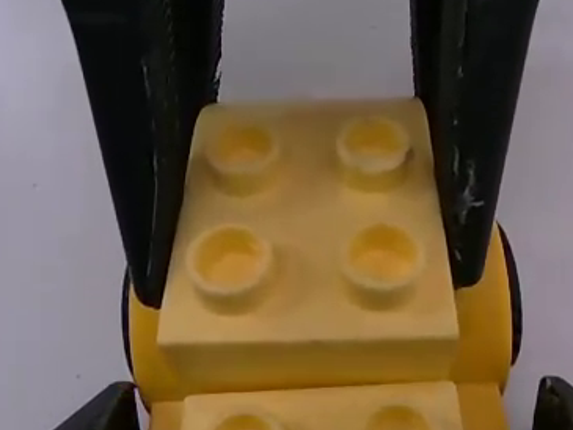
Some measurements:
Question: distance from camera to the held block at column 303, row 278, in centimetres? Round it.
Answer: ~7 cm

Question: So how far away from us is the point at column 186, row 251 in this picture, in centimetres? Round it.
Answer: ~8 cm

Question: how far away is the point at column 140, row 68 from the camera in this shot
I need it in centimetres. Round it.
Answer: ~7 cm

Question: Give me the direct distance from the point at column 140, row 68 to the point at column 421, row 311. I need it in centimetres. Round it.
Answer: ~4 cm

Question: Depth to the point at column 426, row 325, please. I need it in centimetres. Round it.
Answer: ~7 cm

